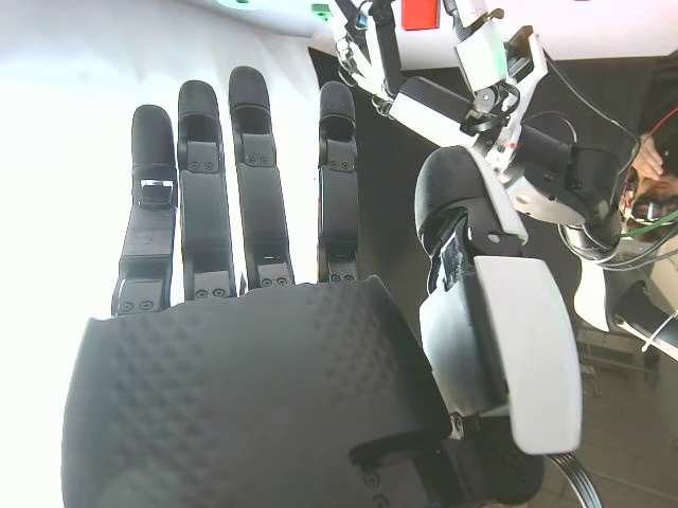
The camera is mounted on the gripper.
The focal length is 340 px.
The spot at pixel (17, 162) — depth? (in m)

0.294 metres

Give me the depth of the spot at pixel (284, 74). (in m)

0.526 metres

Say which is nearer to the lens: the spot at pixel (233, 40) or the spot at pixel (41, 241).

the spot at pixel (41, 241)

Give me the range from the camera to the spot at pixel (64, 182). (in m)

0.324 metres

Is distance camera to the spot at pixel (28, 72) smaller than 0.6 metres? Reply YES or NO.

YES

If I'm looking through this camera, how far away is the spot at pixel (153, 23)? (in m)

0.368 metres

